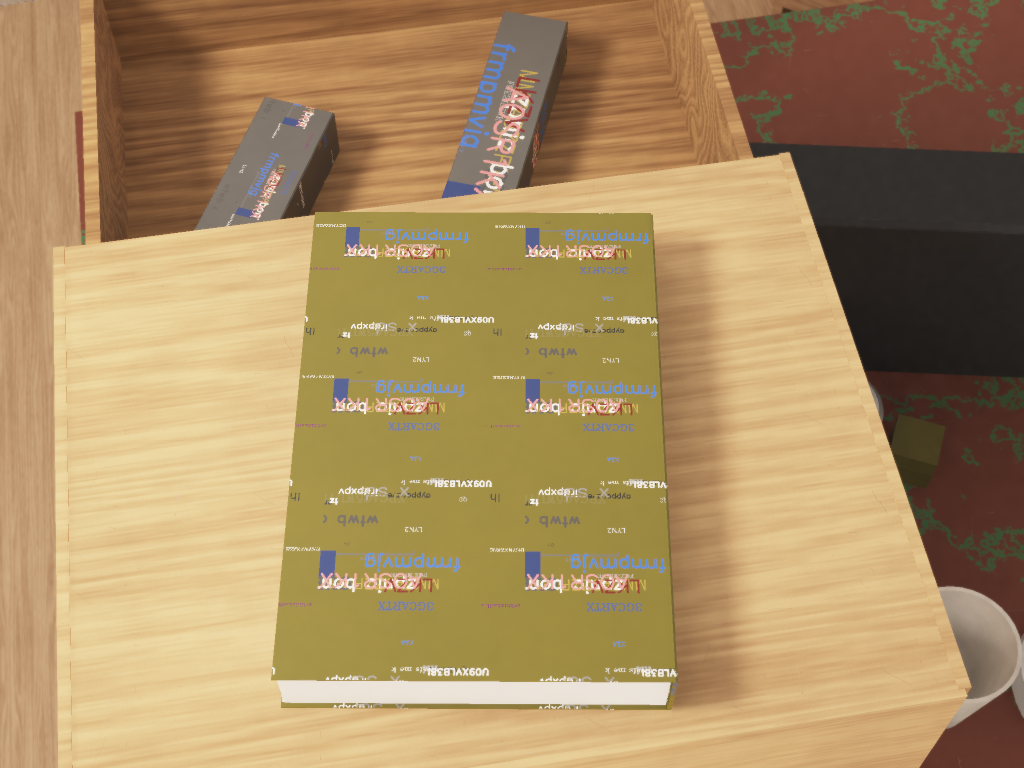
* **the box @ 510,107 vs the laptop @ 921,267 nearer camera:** box
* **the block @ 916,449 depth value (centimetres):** 123.1
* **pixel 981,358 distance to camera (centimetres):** 128.3
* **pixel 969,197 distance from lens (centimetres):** 140.1
